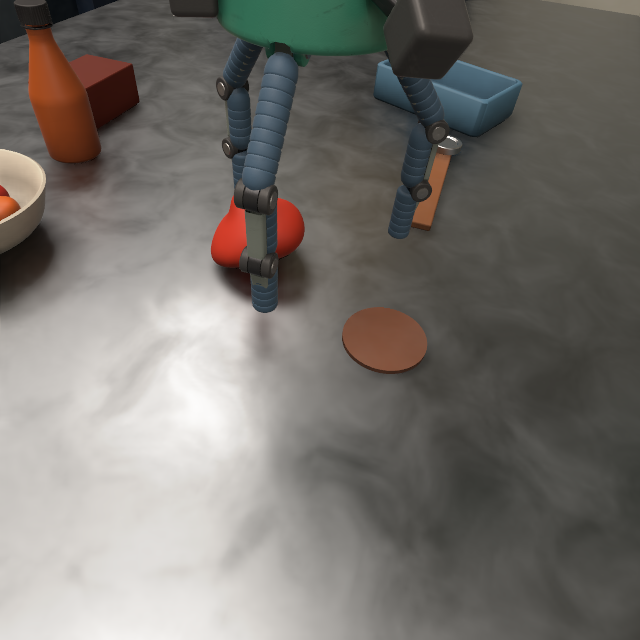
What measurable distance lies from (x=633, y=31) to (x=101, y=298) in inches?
52.66

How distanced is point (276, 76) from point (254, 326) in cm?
20.9

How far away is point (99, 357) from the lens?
1.166ft

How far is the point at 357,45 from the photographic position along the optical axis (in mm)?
215

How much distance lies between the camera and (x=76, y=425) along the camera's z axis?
0.316m

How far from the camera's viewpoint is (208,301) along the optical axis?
1.327 ft

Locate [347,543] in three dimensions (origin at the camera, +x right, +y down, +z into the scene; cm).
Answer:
(1.6, 12.8, 27.6)

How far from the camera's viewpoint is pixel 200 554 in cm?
26.7

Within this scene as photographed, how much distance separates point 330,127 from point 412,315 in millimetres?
359

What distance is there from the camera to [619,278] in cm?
46.7

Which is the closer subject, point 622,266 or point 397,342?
point 397,342

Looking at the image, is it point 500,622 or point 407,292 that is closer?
point 500,622

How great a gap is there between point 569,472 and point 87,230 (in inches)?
17.75

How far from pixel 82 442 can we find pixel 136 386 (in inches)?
1.98

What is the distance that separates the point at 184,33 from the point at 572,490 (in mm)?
945

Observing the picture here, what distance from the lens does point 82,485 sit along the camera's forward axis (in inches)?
11.36

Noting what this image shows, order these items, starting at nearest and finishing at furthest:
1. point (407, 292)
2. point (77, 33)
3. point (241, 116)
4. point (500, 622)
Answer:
point (500, 622)
point (241, 116)
point (407, 292)
point (77, 33)

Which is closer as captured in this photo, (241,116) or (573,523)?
(573,523)

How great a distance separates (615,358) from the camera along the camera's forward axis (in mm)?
393

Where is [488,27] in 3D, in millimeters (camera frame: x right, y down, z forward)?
(370, -642, 1058)

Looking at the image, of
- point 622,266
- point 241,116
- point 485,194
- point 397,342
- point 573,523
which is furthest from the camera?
point 485,194

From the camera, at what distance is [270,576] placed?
261 millimetres

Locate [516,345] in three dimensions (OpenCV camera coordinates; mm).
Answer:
(161, 21, 395)
